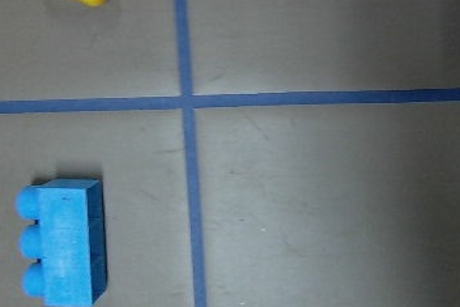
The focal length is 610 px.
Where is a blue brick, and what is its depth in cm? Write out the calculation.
Pixel: (65, 242)
Endpoints: (58, 179), (66, 306)
Span in the image = sqrt((66 - 58)**2 + (306 - 179)**2) = 127 px
Physical span ~ 9.8 cm
Depth = focal length * physical span / span in the image = 610 * 9.8 / 127 = 47.1 cm
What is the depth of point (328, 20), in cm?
46.7
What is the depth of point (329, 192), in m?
0.485
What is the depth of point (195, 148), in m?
0.482
